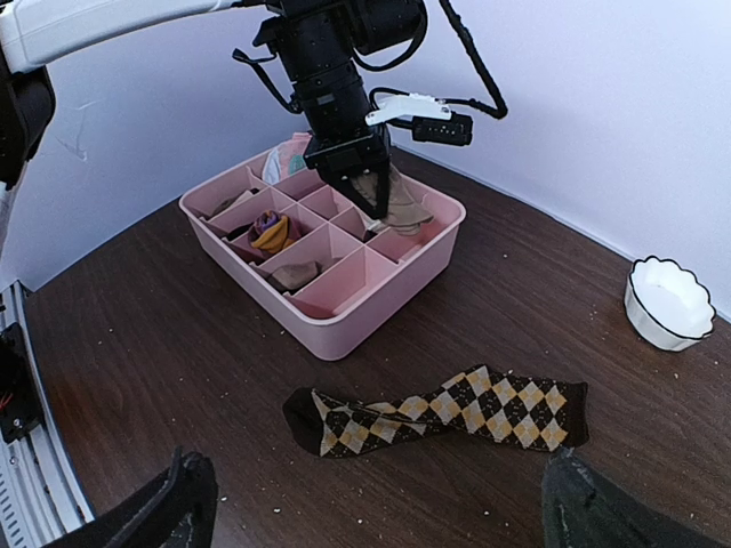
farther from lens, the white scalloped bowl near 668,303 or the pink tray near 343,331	The white scalloped bowl
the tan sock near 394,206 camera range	14.9 inches
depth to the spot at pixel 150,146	23.0 inches
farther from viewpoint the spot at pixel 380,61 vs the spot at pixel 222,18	The spot at pixel 380,61
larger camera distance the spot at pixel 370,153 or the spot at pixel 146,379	The spot at pixel 146,379
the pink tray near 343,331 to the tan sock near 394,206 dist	5.2 inches
